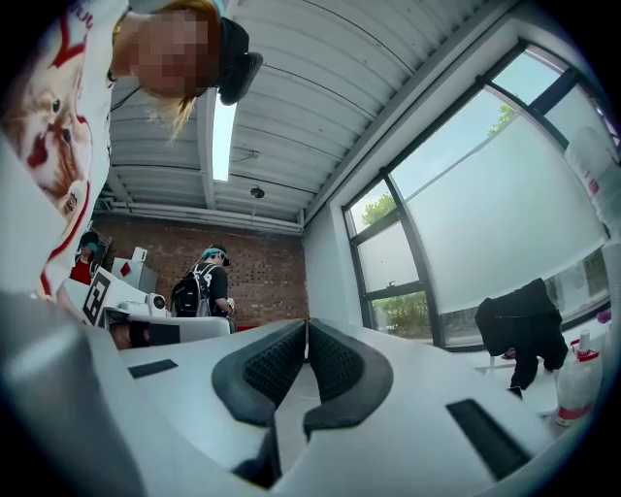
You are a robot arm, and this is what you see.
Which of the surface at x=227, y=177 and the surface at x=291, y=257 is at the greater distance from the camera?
The surface at x=291, y=257

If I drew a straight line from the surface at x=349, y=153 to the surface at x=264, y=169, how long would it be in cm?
About 114 cm

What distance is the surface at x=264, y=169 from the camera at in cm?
About 180 cm

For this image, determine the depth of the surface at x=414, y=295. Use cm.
About 128 cm

